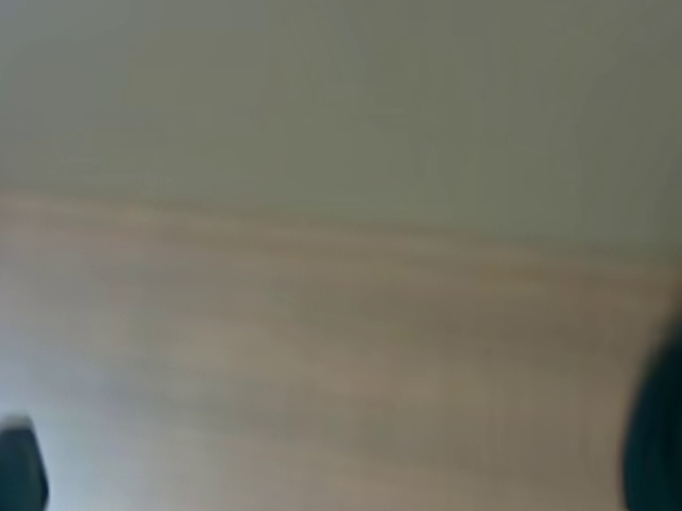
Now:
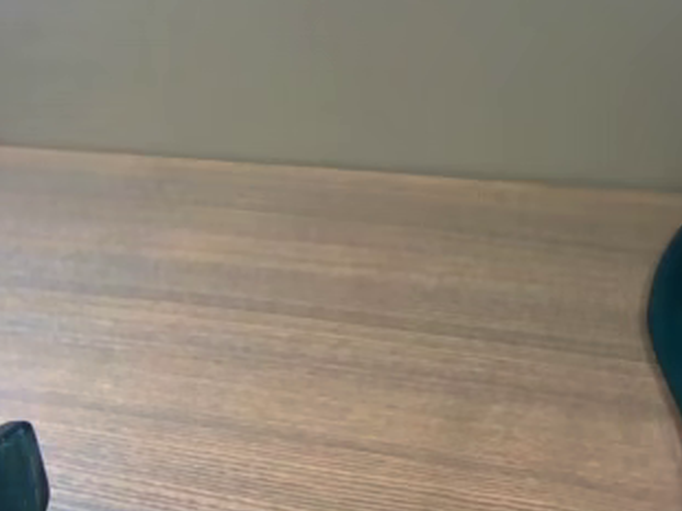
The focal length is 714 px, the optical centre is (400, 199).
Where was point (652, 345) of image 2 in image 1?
[625, 491]
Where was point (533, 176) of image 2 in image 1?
[529, 246]
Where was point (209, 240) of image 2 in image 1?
[219, 342]
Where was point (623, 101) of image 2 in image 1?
[618, 188]
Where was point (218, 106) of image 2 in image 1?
[220, 177]
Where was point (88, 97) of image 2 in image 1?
[93, 165]
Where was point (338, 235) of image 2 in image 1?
[340, 334]
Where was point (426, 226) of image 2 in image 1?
[423, 320]
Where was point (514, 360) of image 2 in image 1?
[497, 506]
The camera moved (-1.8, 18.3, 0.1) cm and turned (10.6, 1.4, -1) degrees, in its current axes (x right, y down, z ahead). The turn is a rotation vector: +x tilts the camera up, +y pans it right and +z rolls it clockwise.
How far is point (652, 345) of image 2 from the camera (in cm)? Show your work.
Match in image 1: (625, 491)
Lens distortion: small
With the camera's turn undone = (625, 491) rotated by (-10.6, -1.4, 1) degrees = (621, 661)
Disparity in y = 661 - 345 = 316 px
Pixels from centre = 661 - 199 = 462 px
Depth = (focal length * move down - pixels from centre * move ahead) / disparity = (714 * 18.3 - 462 * 0.1) / 316 = (13066.2 - 46.2) / 316 = 13020 / 316 = 41.2 cm
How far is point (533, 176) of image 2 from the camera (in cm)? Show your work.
Match in image 1: (529, 246)
Lens distortion: small
With the camera's turn undone = (529, 246) rotated by (-10.6, -1.4, 1) degrees = (513, 384)
Disparity in y = 384 - 176 = 208 px
Pixels from centre = 384 - 199 = 185 px
Depth = (focal length * move down - pixels from centre * move ahead) / disparity = (714 * 18.3 - 185 * 0.1) / 208 = (13066.2 - 18.5) / 208 = 13047.7 / 208 = 62.7 cm
